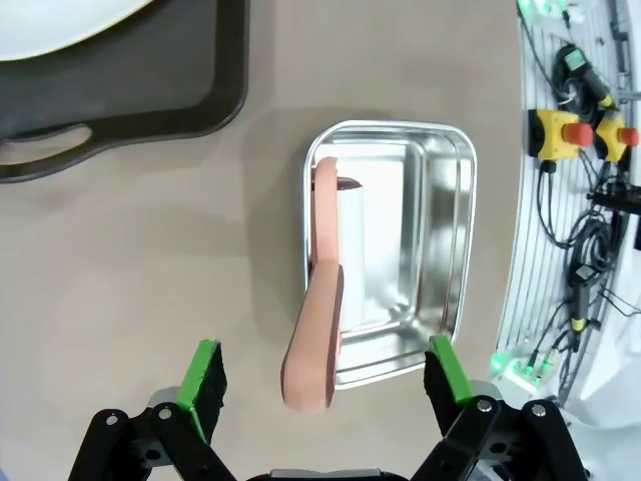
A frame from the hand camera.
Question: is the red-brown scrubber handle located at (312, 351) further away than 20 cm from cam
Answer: No.

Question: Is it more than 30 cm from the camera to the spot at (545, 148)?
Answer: Yes.

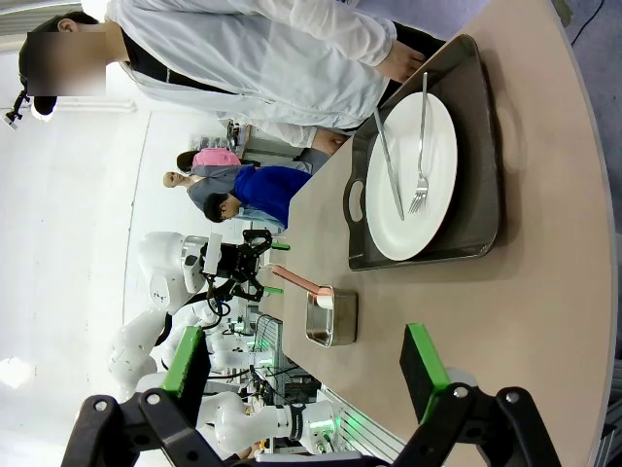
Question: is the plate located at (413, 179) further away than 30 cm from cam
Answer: Yes.

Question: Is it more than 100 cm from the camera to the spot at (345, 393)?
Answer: No.

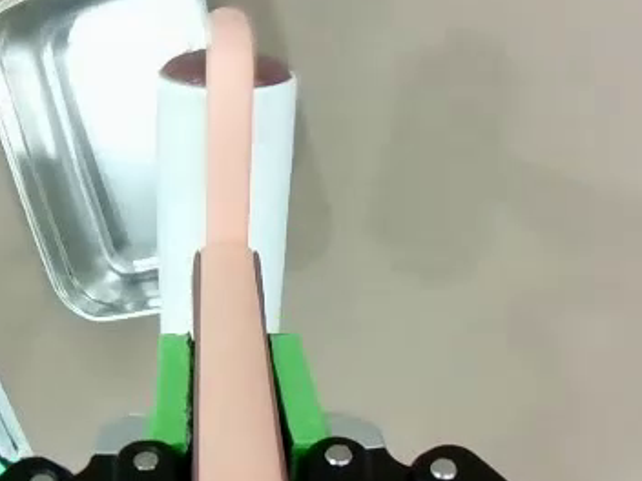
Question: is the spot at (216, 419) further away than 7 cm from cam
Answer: Yes.

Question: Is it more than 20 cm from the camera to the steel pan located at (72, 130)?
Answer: Yes.

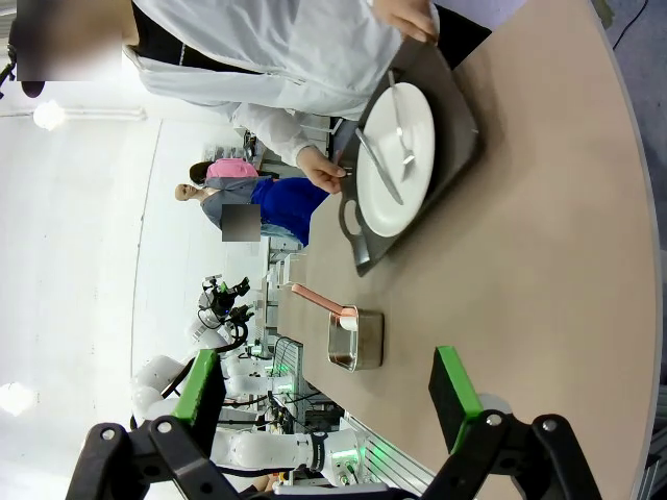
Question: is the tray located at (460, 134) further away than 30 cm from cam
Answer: Yes.

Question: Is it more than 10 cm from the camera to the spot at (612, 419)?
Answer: Yes.

